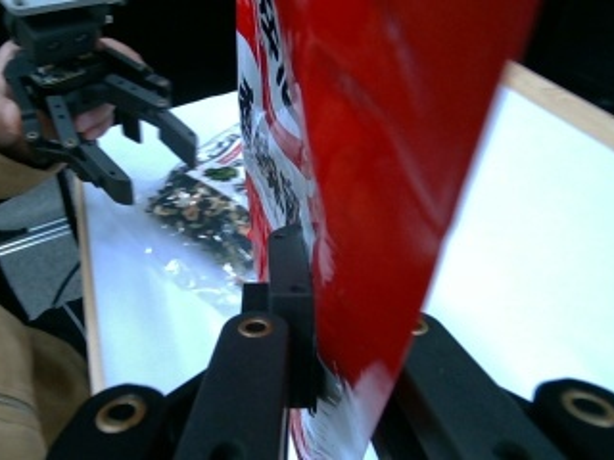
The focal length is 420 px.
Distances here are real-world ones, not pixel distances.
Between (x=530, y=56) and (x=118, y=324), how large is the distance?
5.693 ft

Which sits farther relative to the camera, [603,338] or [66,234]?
[66,234]

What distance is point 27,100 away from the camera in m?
0.255

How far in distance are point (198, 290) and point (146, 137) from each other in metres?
0.246

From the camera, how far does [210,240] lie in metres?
0.360

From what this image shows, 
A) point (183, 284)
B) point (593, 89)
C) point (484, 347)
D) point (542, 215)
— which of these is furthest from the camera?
point (593, 89)

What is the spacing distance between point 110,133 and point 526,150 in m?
0.475

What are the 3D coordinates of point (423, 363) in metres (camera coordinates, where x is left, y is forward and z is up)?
(-0.018, 0.066, -0.021)

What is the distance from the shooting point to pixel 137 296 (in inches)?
13.63

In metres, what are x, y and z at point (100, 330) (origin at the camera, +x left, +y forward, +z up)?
(0.169, 0.328, -0.083)

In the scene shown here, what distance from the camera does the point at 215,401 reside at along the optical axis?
56mm

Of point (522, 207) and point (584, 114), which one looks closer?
point (522, 207)

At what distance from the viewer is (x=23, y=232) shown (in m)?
1.355

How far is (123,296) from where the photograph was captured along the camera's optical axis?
34.7 cm

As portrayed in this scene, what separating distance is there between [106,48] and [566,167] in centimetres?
42.0

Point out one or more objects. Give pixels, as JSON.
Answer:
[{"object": "red packet", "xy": [365, 144]}]

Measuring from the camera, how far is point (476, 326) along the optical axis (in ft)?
1.031

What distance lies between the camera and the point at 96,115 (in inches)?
11.91
